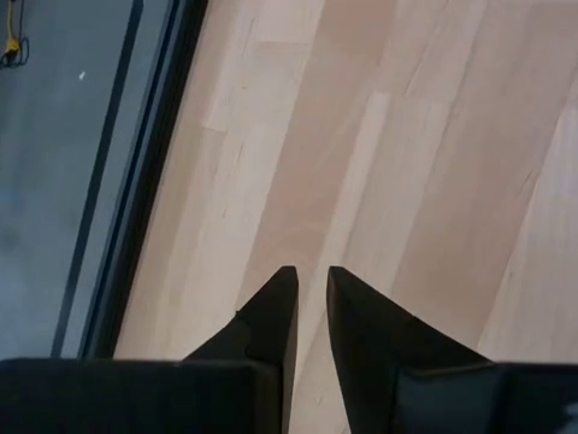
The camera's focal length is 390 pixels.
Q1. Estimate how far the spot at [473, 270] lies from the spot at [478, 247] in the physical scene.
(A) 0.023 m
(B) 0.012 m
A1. (B)

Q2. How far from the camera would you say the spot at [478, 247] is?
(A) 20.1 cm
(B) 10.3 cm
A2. (A)

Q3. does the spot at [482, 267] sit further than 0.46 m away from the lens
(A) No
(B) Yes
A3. (A)

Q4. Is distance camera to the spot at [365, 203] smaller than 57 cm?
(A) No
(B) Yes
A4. (B)

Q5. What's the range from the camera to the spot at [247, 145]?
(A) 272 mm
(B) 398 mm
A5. (A)

